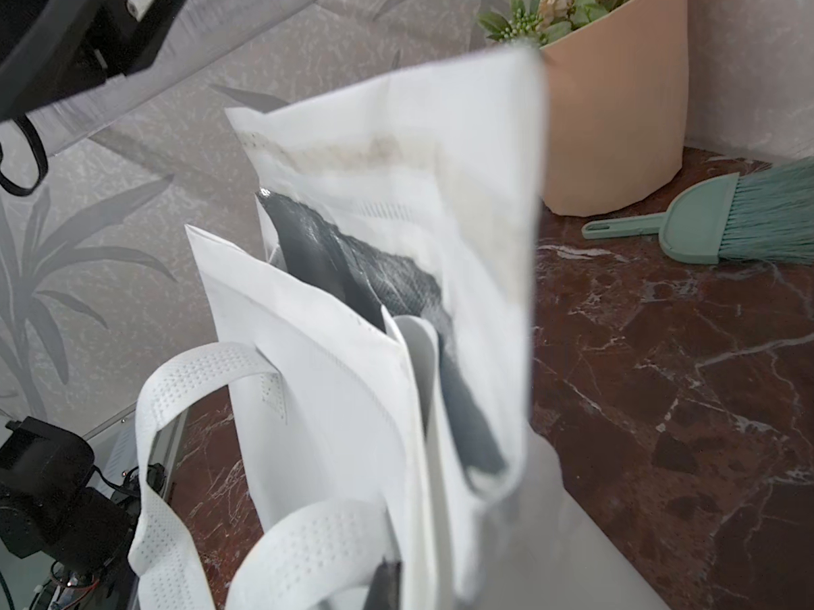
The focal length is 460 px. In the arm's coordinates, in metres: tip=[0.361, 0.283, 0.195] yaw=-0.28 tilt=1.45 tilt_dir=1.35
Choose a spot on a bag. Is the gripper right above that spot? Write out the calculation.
Bag: at (449, 497)
Spot straight below the gripper: (408, 582)
Offset right in the picture ≈ 0.020 m
Offset up in the picture ≈ -0.005 m (measured parallel to the ground, though from here the point appears above the landing spot)
Picture right, in the arm's axes = (cos(yaw), sin(yaw)) = (cos(-0.28), sin(-0.28)) = (0.961, -0.276)
Picture up, in the arm's axes = (-sin(yaw), cos(yaw)) = (0.276, 0.961)
Move = offset right × picture right + offset up × picture up = 0.020 × (0.961, -0.276) + (-0.005) × (0.276, 0.961) = (0.018, -0.010) m
New position = tip + move = (0.361, 0.283) + (0.018, -0.010) = (0.379, 0.273) m
Distance to move = √(0.018² + (-0.010)²) = 0.021 m
Lined up (within 0.02 m)? 0.021 ≥ 0.02, so no
